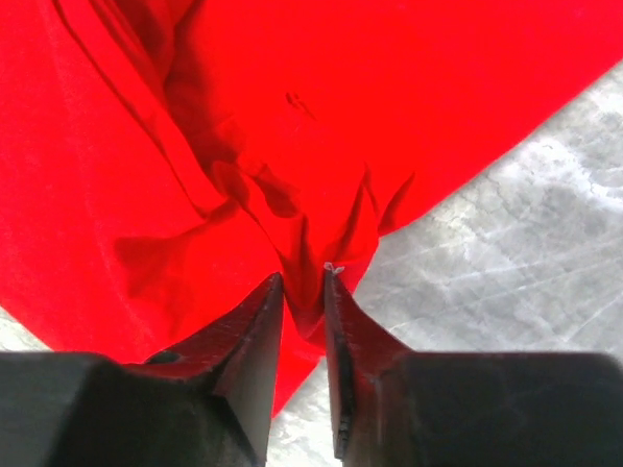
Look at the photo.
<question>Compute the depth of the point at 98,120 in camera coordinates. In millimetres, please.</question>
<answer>144 millimetres</answer>
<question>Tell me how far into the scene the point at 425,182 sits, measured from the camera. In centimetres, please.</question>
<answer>15.5 centimetres</answer>
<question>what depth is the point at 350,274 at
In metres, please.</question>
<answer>0.163 metres</answer>
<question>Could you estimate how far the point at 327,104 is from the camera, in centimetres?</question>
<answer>15.2 centimetres</answer>
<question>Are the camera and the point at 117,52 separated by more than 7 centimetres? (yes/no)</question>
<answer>yes</answer>
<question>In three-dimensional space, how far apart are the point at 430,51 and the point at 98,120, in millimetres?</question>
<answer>118 millimetres</answer>
